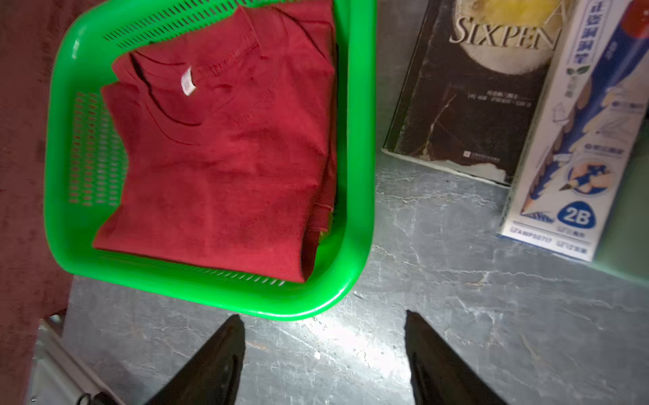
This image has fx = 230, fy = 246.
Along the gripper's own axes, the book at [485, 45] is offset from the fingertips by 134 millimeters to the right, 110 millimeters up and 158 millimeters forward.
Along where the gripper points, the separation between its tips and the dark red t-shirt at [228, 193] is 132 millimeters.
The forward offset of the basket at [86, 161] from the gripper's fingertips along the approach axis is 217 millimeters.
The side offset from the fingertips to the basket at [86, 161] works out to 304 millimeters to the left.
Horizontally, the dark red t-shirt at [228, 193] is offset from the gripper to the left.
